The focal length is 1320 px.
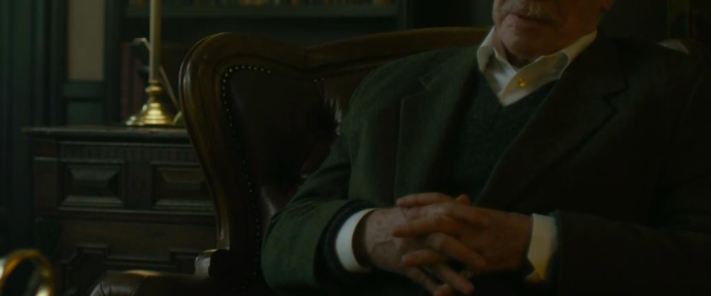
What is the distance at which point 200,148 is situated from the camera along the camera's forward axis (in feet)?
7.16

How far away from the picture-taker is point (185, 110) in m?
2.20

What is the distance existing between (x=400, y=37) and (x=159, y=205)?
0.96m

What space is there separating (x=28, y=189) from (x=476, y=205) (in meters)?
2.67

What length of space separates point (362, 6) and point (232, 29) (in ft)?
1.73

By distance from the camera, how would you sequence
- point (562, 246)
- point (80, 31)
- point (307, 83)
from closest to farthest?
1. point (562, 246)
2. point (307, 83)
3. point (80, 31)

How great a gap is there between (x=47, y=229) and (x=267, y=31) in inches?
45.7

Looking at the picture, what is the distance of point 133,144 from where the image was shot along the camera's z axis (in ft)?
10.0

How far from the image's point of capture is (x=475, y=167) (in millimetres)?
1846

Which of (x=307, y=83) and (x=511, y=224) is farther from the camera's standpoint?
(x=307, y=83)

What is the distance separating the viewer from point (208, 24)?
4018 mm

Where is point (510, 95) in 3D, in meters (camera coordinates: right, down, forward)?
(0.22, -0.07, 1.88)

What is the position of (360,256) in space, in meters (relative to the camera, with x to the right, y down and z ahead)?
(0.01, 0.14, 1.77)

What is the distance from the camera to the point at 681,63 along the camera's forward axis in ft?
5.91

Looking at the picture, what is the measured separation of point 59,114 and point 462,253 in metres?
2.74

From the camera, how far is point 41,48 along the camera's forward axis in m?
4.16

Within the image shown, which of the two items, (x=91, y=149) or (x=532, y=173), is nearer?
(x=532, y=173)

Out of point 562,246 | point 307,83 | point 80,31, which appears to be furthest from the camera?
point 80,31

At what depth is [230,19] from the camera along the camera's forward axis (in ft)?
13.3

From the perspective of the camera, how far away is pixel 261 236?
87.1 inches

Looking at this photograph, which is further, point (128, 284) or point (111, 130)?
point (111, 130)

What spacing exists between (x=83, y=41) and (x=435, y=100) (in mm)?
2486

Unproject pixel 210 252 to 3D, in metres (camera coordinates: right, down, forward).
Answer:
(-0.22, 0.16, 2.03)
